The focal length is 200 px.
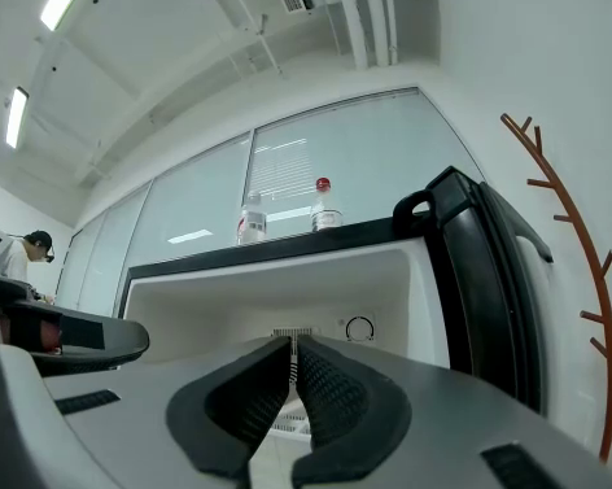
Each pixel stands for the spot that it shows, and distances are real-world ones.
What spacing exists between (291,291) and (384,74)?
4.924 ft

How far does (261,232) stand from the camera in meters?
0.393

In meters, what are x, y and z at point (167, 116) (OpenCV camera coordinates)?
(-1.721, -1.605, 1.838)

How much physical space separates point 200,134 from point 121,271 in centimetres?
125.8

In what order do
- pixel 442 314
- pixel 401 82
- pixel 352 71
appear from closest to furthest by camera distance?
pixel 442 314 → pixel 401 82 → pixel 352 71

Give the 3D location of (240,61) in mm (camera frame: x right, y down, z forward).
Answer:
(-627, -1793, 1413)

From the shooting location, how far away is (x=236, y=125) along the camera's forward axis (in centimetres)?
123.3

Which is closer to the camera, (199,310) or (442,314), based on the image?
(442,314)

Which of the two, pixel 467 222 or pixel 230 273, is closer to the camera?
pixel 467 222

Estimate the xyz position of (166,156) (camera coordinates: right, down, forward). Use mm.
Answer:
(-1293, -817, 1472)

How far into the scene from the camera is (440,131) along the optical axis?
73.9cm

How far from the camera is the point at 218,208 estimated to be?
948 mm

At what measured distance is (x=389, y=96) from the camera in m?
0.918

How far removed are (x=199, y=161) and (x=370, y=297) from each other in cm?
144.6

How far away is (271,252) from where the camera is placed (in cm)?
17.7

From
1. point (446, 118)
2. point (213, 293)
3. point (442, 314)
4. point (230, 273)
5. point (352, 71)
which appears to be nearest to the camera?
point (442, 314)

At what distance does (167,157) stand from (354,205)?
5.657 feet

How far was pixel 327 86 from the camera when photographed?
109.7 cm

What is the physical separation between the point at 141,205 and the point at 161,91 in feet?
4.264

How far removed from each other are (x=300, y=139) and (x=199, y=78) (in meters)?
1.743

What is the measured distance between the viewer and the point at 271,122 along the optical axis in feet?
3.619

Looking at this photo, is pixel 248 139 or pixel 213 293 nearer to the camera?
pixel 213 293

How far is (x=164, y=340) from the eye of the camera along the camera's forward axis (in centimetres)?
25.6
